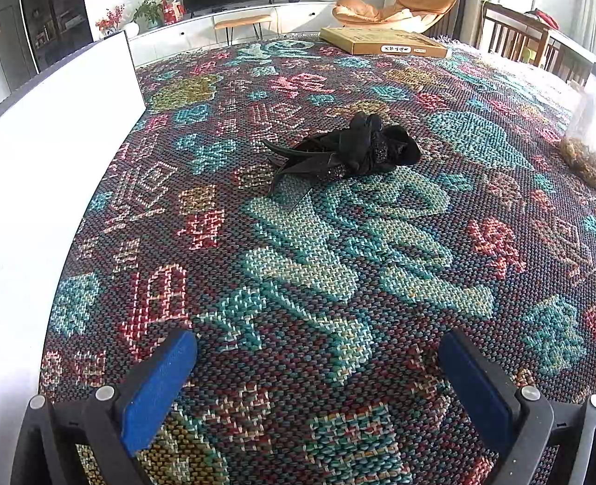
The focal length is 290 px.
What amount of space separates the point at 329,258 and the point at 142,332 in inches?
3.70

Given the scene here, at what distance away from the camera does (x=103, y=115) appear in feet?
0.592

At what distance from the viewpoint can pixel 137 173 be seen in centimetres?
18.4

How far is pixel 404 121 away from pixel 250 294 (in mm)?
184

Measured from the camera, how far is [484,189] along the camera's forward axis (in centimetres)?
16.0

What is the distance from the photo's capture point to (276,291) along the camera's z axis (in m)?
0.123

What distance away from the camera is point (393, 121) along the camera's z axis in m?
0.208

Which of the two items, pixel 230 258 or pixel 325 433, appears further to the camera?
pixel 230 258

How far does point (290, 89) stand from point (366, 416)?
0.888 ft

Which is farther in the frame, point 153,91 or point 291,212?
point 153,91

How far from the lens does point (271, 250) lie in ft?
0.447

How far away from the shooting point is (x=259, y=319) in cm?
11.5

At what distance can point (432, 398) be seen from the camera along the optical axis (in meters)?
0.089

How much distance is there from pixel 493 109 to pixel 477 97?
0.026m

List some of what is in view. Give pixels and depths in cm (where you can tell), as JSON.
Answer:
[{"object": "dark cabinet", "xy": [55, 0]}, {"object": "patterned woven cloth", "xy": [312, 255], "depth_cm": 13.3}, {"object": "long white console", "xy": [182, 36], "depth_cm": 190.1}, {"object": "orange lounge chair", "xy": [398, 6]}]

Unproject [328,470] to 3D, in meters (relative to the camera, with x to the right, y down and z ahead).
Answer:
(0.009, 0.080, 0.077)

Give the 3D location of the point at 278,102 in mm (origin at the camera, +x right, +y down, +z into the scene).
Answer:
(-19, -125, 236)

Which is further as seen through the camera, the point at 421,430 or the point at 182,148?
the point at 182,148
